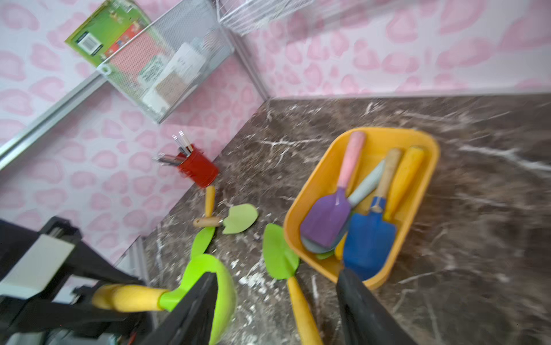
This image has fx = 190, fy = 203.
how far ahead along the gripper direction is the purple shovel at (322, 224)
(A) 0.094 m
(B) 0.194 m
B

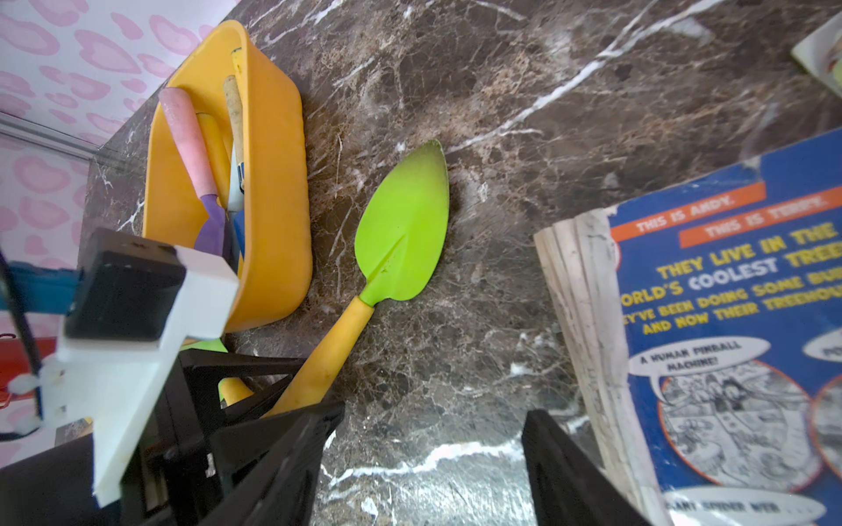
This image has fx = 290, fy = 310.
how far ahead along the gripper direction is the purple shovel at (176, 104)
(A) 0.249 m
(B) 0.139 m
A

